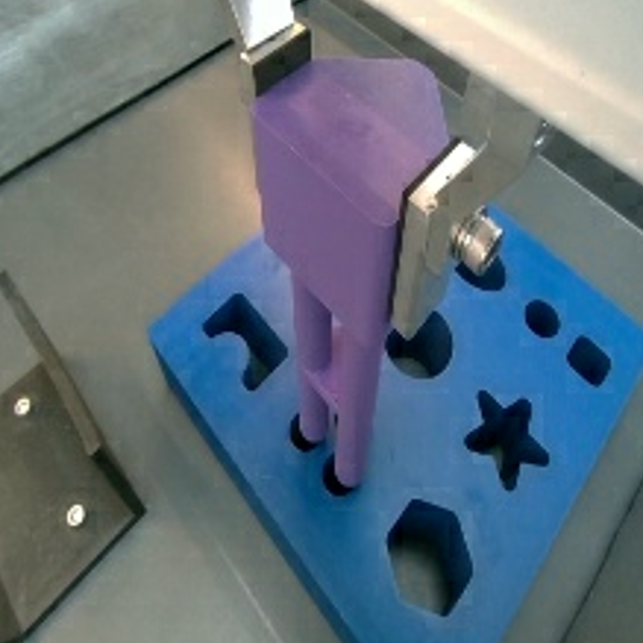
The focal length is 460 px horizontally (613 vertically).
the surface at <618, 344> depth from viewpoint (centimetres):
28.3
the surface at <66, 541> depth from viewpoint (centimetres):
27.0
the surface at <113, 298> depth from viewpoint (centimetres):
35.8
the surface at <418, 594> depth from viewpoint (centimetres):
26.3
